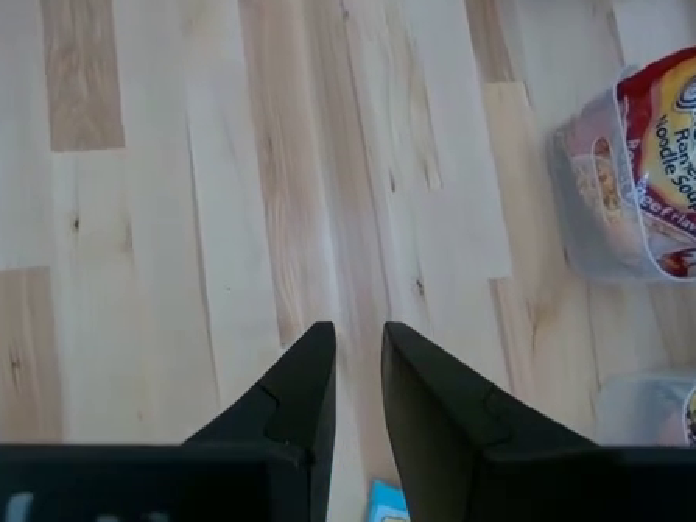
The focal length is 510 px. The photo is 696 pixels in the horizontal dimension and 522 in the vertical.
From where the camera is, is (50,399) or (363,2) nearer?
(50,399)

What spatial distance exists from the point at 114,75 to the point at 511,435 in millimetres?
356

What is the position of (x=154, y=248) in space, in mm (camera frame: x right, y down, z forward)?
(-127, -8, 321)

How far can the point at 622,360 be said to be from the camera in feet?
1.265

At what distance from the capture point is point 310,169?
35.3 cm

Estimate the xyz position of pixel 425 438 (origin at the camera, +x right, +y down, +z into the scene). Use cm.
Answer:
(1.1, 2.7, 7.6)

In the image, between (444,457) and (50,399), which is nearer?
(444,457)

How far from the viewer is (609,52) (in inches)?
16.69

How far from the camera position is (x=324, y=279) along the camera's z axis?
344mm

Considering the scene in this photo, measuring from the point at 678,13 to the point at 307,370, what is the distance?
1.700ft

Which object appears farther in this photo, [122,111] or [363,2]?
[363,2]

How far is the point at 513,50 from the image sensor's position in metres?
0.404

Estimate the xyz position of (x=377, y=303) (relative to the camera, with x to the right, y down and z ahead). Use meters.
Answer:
(0.020, 0.029, 0.350)

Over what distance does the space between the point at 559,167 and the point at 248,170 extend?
232mm

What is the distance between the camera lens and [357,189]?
0.359 meters

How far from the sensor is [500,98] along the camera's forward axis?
0.395 m

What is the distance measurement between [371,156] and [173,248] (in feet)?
0.500

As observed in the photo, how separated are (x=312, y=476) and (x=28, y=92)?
35.7 centimetres

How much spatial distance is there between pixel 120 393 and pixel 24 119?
190mm

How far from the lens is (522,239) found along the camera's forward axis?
15.03 inches

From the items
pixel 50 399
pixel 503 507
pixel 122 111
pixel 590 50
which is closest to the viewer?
pixel 503 507

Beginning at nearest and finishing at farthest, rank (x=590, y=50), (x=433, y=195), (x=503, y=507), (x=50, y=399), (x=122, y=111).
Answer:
(x=503, y=507) < (x=50, y=399) < (x=122, y=111) < (x=433, y=195) < (x=590, y=50)

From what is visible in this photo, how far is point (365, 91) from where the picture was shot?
1.217 feet
